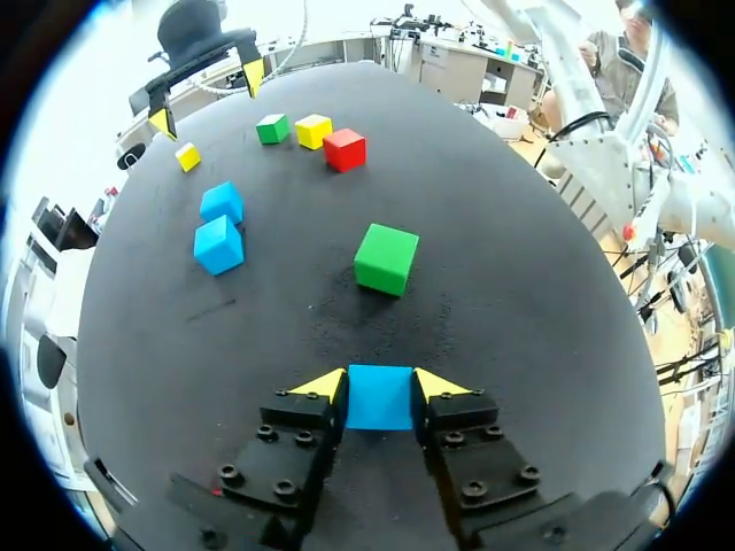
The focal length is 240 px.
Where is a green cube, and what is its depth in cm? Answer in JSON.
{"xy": [387, 258], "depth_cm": 13.6}
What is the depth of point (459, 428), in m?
0.067
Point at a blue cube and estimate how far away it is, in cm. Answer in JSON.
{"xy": [379, 396], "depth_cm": 10.1}
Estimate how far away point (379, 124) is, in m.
0.268
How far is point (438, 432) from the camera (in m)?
0.066
